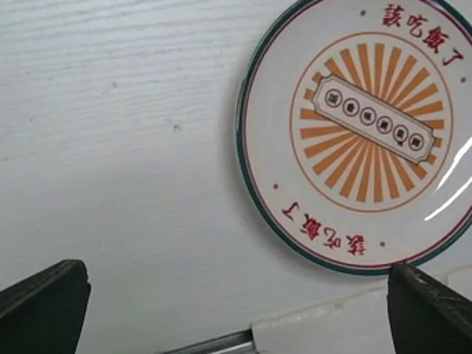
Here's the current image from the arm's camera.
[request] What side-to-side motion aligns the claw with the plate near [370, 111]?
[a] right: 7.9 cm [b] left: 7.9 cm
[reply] a
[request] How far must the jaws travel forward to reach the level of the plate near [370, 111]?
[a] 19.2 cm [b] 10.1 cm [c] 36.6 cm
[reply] a
